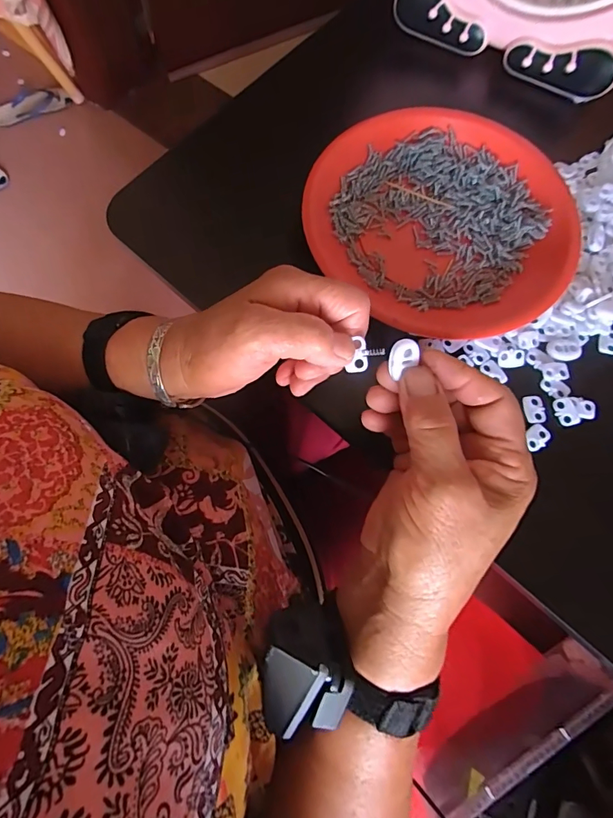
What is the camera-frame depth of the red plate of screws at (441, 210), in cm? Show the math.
Edges: (302, 224), (580, 224)
True span across the view: about 21.1 cm
Span in pixels = 580 - 302 = 278 px
Focal length: about 430 px
Distance = focal length * true span / span in pixels = 430 * 21.1 / 278 = 32.6 cm
